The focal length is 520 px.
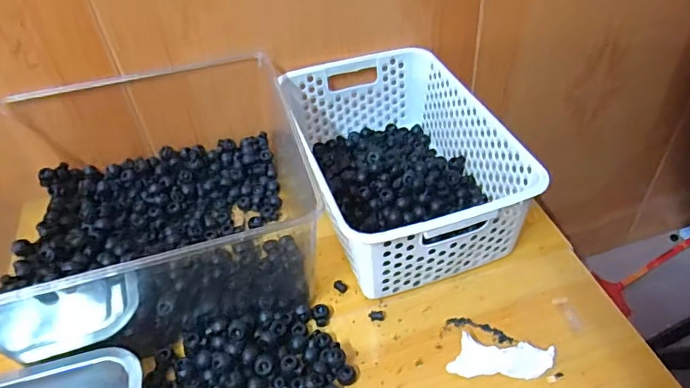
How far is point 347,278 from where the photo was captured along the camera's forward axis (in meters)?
0.56

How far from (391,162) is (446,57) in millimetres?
203

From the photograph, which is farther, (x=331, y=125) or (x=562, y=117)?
(x=562, y=117)

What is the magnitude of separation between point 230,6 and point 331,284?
327 mm

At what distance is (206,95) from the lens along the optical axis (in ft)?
2.16

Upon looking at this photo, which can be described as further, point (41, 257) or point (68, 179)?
point (68, 179)

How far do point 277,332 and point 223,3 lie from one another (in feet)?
1.19

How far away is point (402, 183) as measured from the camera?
57.5cm

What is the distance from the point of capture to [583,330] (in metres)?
0.48

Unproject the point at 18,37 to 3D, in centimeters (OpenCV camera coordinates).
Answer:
(-33.6, -16.2, 57.0)

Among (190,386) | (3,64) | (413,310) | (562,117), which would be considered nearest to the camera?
(190,386)

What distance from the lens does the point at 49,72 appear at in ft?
1.96

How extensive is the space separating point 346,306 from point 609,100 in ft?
2.17

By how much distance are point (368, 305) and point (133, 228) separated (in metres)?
0.28

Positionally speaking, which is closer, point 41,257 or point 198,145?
point 41,257

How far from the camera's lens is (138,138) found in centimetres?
67.2

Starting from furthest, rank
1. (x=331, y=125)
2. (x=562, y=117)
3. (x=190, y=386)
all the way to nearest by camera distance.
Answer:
(x=562, y=117)
(x=331, y=125)
(x=190, y=386)

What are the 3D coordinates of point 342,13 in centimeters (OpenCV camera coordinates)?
(-0.1, -21.9, 63.7)

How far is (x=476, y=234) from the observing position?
497mm

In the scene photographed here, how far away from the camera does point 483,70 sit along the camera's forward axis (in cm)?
77.2

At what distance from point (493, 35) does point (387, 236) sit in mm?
423

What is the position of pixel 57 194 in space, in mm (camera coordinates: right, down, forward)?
(-328, 1, 627)

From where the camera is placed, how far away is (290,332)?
50.0 centimetres
